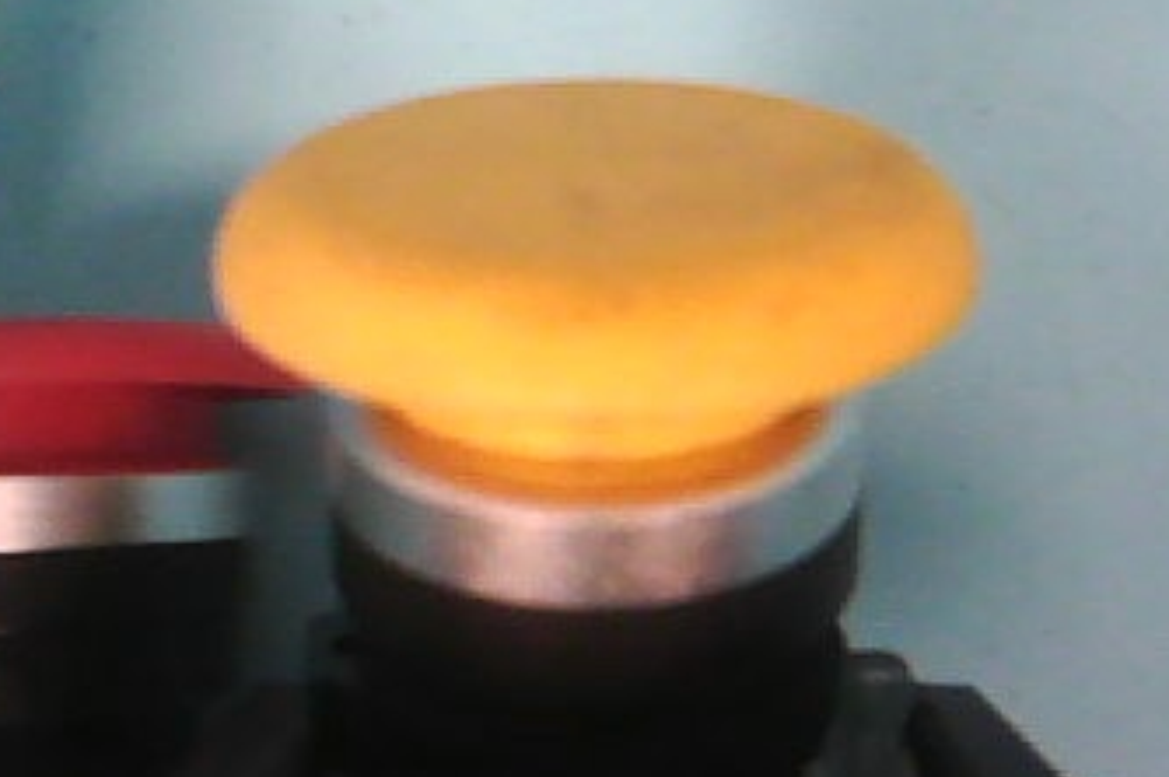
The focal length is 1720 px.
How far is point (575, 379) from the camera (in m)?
0.091
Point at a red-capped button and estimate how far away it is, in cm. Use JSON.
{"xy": [19, 397], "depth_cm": 13.3}
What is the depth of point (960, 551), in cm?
16.9
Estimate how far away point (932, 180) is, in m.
0.114
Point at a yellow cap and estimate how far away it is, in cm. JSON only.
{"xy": [596, 274], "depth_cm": 9.5}
